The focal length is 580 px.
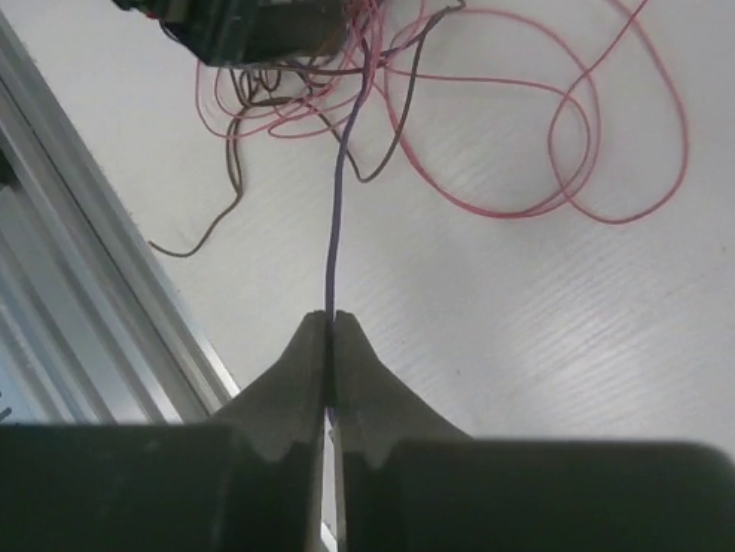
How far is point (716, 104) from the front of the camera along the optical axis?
0.818ft

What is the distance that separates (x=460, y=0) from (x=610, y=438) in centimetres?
21.2

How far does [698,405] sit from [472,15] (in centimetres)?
20.1

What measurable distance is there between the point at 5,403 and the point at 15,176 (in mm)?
141

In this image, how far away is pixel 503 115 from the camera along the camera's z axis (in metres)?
0.27

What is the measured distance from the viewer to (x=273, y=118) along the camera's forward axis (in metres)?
0.29

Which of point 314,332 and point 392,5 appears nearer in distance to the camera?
point 314,332

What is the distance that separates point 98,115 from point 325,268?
0.15 meters

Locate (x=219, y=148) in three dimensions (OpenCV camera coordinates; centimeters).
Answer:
(-7.7, -6.7, 29.8)

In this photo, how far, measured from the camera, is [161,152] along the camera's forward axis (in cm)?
30.6

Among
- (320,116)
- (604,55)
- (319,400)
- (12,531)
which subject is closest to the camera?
(12,531)

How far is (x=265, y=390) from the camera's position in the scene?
0.308 ft

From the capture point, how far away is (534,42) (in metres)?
0.26

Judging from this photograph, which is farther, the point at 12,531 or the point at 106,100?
the point at 106,100

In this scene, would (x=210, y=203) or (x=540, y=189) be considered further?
(x=210, y=203)

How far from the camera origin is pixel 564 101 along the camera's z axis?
0.26m

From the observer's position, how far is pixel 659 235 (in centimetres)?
25.9

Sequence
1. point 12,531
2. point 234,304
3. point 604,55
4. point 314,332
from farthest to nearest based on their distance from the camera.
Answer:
point 234,304
point 604,55
point 314,332
point 12,531

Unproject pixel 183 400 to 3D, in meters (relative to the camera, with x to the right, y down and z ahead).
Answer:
(-0.103, 0.070, 0.322)

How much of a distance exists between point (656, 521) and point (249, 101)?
0.29 metres

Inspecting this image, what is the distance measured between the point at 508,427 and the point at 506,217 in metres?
0.10

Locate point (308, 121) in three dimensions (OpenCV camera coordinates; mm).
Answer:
(-29, -77, 286)

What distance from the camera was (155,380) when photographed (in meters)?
0.32
